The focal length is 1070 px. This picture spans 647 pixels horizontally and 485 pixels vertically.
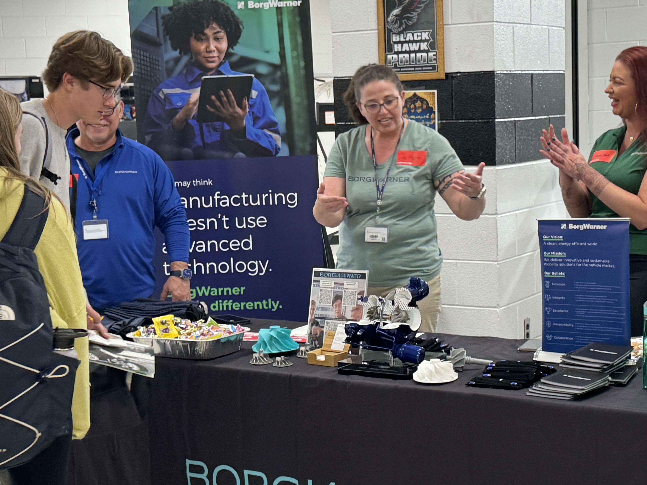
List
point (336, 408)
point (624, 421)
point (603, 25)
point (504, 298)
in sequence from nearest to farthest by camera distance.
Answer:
point (624, 421), point (336, 408), point (504, 298), point (603, 25)

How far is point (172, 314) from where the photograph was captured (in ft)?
10.2

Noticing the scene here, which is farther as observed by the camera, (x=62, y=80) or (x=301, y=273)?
(x=301, y=273)

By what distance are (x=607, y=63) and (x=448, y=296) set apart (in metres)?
2.93

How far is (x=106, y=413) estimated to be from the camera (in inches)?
113

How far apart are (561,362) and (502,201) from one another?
60.3 inches

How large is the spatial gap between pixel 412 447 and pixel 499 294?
1564 mm

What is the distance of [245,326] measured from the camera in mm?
3272

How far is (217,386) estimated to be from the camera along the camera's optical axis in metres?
2.89

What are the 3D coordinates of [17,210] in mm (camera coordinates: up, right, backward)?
(64, -615, -2186)

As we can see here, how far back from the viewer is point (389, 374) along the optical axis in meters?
2.64

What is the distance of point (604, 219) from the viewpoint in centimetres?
250

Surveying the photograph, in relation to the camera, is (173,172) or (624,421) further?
(173,172)

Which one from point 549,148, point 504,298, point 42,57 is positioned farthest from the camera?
point 42,57

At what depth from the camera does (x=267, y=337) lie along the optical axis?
2914 mm

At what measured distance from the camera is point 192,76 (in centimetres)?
433

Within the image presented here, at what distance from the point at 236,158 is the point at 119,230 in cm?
124

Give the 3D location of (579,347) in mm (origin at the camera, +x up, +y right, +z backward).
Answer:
(-263, 640, -2640)

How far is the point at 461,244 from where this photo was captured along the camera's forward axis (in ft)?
13.4

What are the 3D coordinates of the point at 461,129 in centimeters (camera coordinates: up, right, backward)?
(43, 52, -406)

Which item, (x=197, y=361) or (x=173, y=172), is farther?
(x=173, y=172)

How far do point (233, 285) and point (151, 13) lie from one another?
1134mm

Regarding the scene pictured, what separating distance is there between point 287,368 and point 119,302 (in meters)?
0.64
